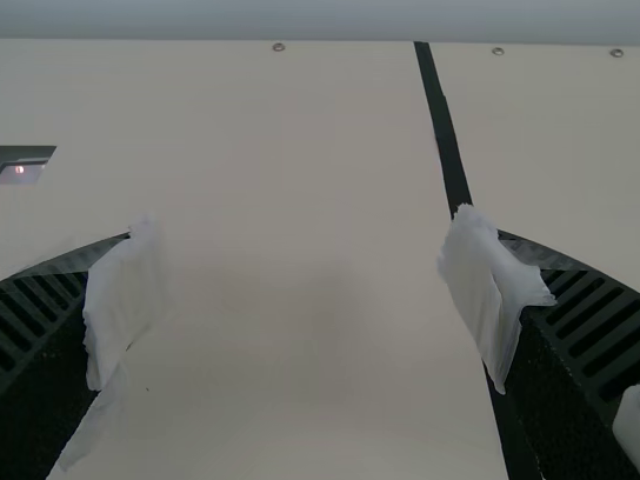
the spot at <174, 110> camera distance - 18 in
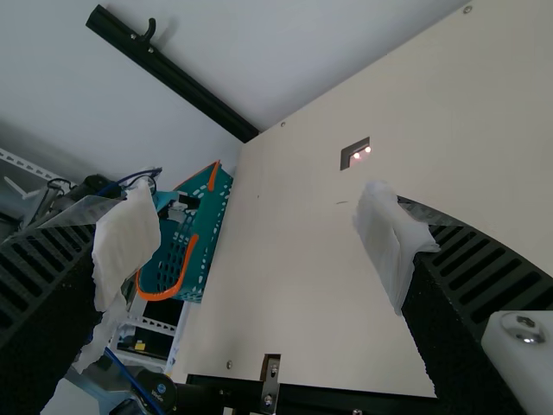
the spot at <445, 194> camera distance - 17 in
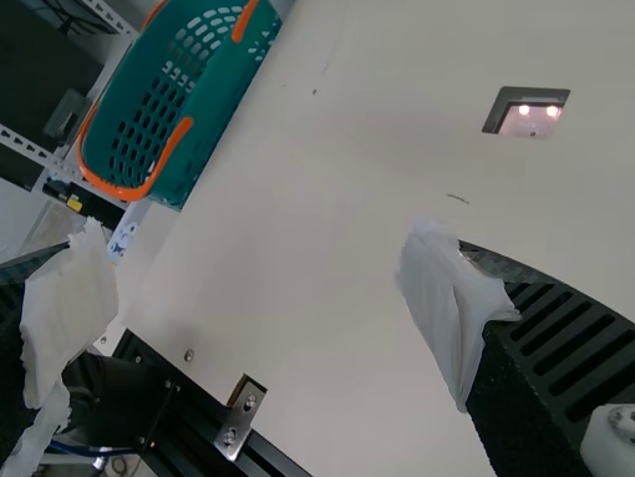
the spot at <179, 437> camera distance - 21 in
